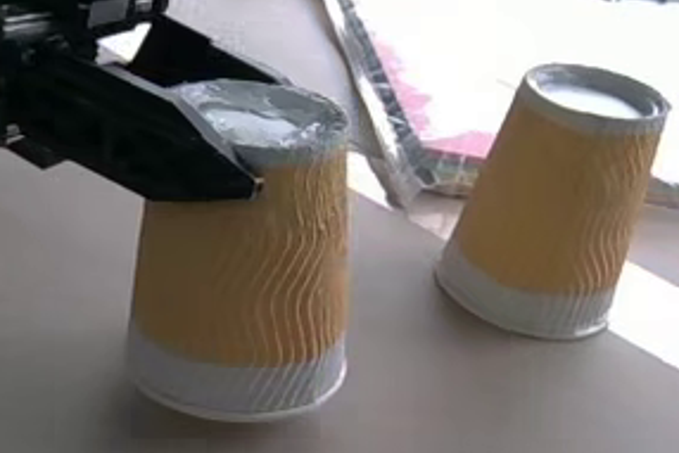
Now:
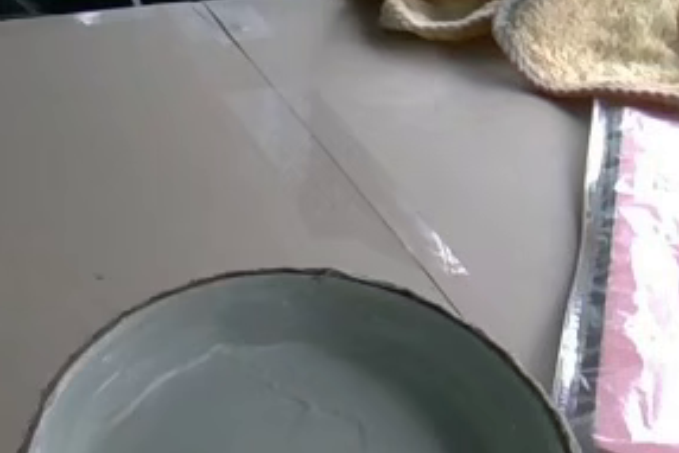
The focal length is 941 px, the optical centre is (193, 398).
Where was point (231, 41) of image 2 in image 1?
out of view
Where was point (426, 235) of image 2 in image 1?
hidden
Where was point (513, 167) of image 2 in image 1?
[274, 19]
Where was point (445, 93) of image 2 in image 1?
out of view
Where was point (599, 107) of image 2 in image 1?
out of view
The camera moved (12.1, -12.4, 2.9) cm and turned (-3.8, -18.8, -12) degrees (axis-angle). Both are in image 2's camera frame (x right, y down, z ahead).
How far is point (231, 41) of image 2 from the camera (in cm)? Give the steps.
In image 1: out of view, so can't triangulate
Depth by eye ~ 60.0 cm
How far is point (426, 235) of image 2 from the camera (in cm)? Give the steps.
In image 1: hidden, so can't triangulate
Depth by eye ~ 45.3 cm
